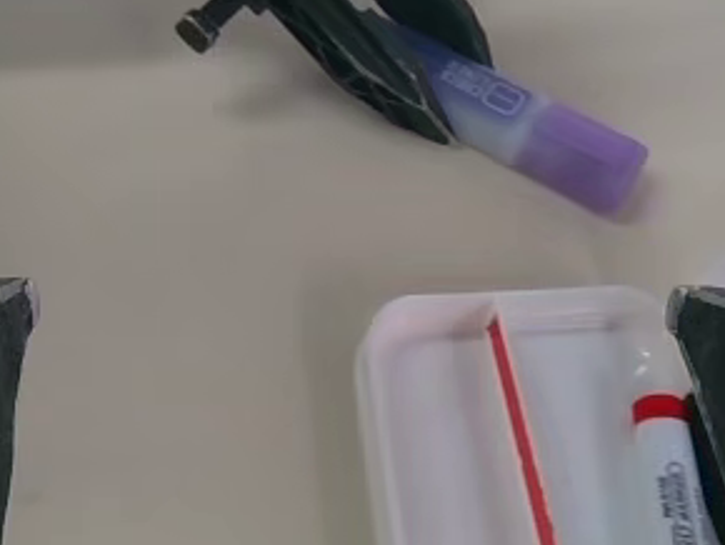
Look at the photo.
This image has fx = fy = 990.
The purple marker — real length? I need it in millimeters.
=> ~70 mm
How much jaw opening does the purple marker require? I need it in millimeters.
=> ~25 mm
